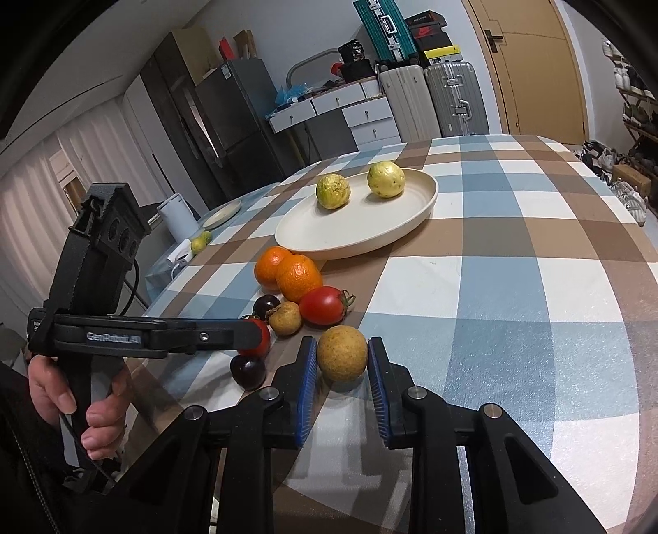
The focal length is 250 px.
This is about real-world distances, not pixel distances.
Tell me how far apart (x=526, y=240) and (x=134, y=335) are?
28.0 cm

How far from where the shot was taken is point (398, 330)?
0.156m

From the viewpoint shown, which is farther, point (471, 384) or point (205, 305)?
point (205, 305)

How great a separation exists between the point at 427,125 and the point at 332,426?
2070 mm

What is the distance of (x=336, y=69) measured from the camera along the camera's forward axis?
165.4 centimetres

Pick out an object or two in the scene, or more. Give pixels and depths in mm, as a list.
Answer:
- round yellow-brown fruit [342,357]: 107 mm
- checked cloth [513,288]: 142 mm

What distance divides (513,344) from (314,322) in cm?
13.0

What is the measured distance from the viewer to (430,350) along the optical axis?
0.447 feet

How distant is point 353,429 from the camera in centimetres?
11.6

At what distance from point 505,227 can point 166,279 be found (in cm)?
105.6

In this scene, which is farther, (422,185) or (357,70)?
(357,70)

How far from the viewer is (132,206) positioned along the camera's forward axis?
0.129 meters

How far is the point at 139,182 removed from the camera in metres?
2.442

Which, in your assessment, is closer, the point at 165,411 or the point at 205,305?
the point at 165,411

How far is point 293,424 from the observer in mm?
64

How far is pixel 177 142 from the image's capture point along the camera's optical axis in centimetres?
231.6

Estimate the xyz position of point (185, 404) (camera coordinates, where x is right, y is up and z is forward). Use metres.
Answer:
(-0.132, -0.103, 0.167)

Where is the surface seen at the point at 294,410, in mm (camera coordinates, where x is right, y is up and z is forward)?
(-14, -39, 69)
